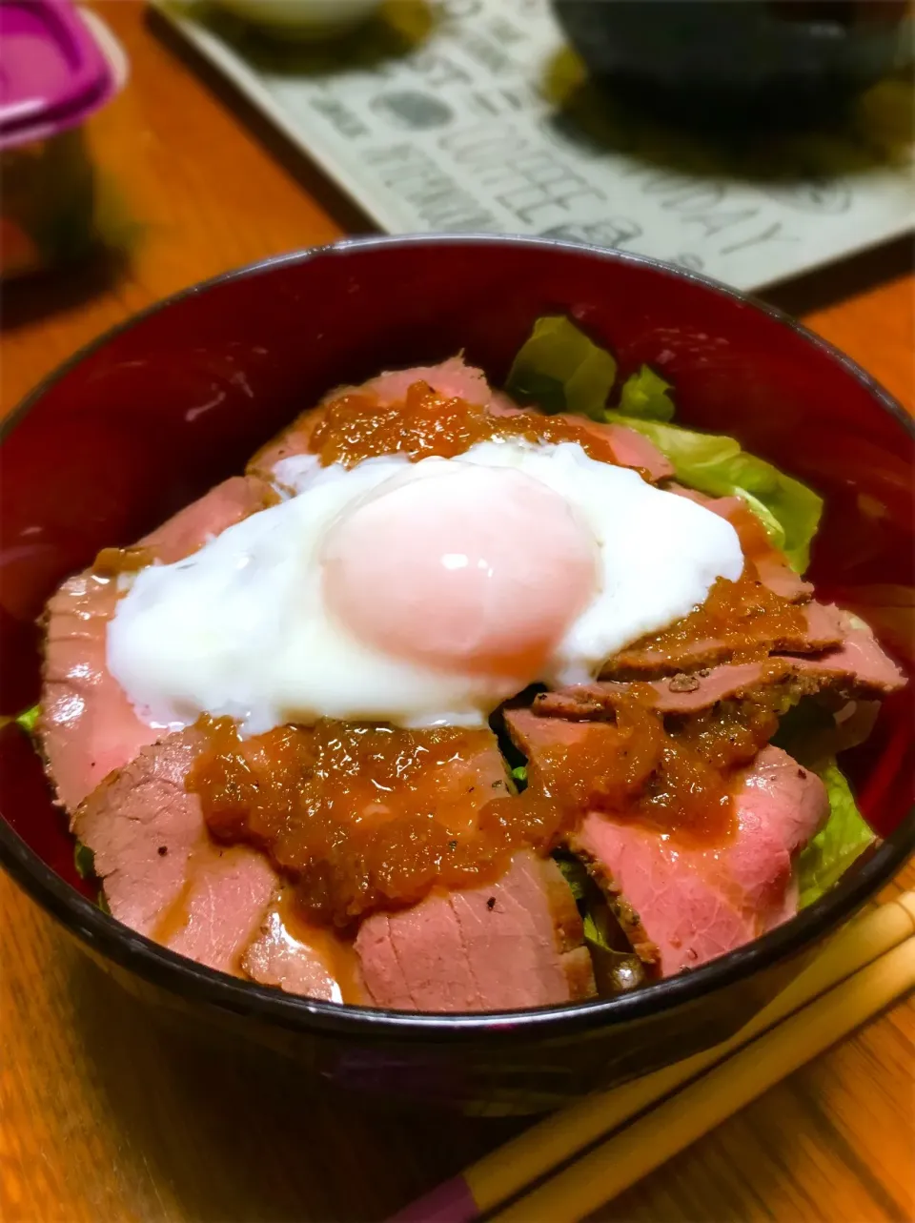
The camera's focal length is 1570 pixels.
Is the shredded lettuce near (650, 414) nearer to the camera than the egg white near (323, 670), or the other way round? The egg white
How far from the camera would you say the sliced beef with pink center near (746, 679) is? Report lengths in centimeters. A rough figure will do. 23 cm
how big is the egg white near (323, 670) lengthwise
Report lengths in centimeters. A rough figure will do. 10 cm
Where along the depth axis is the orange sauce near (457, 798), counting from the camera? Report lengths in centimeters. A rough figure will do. 22 cm
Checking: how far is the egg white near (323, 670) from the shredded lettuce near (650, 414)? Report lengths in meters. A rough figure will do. 0.09 m
